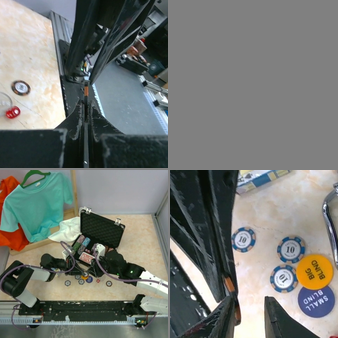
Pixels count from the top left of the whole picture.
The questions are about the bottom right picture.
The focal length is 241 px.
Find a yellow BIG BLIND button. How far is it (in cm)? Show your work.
Position in the image: (314, 271)
Opposite edges: (296, 272), (333, 272)
Apparent span = 333 - 296 = 37 px
Physical span: about 4.9 cm
Distance = focal length * physical span / apparent span = 241 * 4.9 / 37 = 31.9 cm
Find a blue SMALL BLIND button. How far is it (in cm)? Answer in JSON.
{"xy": [316, 301], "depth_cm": 31.7}
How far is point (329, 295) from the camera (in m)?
0.312
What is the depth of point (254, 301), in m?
0.351
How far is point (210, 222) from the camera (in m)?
0.154
